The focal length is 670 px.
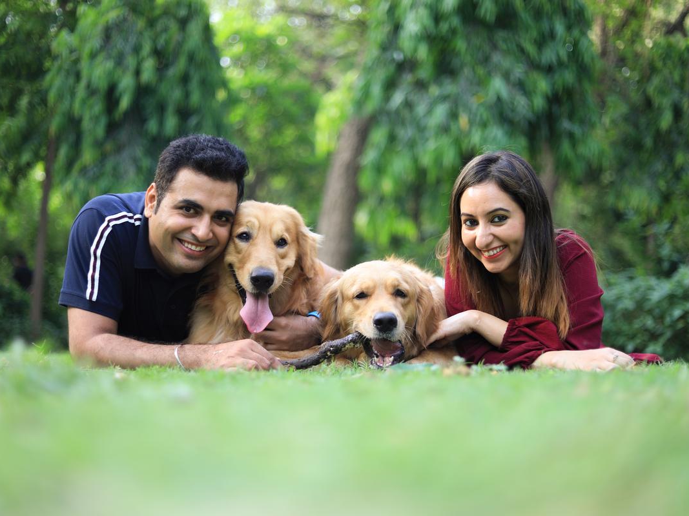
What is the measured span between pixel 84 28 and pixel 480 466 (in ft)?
28.6

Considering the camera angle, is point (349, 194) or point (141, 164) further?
point (349, 194)

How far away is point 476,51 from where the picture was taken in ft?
29.4

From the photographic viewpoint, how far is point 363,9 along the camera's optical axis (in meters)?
14.5

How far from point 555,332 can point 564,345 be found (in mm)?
124

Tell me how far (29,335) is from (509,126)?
7.41 metres

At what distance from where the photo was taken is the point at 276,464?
166 cm

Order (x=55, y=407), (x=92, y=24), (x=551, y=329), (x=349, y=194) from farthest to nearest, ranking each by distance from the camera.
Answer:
(x=349, y=194) > (x=92, y=24) > (x=551, y=329) > (x=55, y=407)

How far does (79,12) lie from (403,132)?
4.57m

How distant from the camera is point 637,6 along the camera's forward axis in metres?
9.90

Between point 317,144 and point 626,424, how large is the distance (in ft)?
41.4

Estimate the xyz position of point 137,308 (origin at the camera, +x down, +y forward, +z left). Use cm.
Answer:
(37, 491, 150)

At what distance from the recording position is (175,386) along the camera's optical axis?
2567 millimetres

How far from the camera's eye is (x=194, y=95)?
355 inches

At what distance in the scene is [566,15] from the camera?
9.03 metres

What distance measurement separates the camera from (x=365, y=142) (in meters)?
11.9

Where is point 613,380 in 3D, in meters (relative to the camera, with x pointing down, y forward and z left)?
(0.52, 2.86, -1.14)

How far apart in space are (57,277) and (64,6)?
5.58 meters

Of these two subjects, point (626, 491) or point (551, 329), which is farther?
point (551, 329)

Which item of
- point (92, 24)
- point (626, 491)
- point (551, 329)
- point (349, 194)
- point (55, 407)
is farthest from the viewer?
point (349, 194)

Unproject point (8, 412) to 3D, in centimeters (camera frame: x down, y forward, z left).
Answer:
(45, 196, 98)

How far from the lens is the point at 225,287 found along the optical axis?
4825mm

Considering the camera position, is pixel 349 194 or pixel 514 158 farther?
pixel 349 194
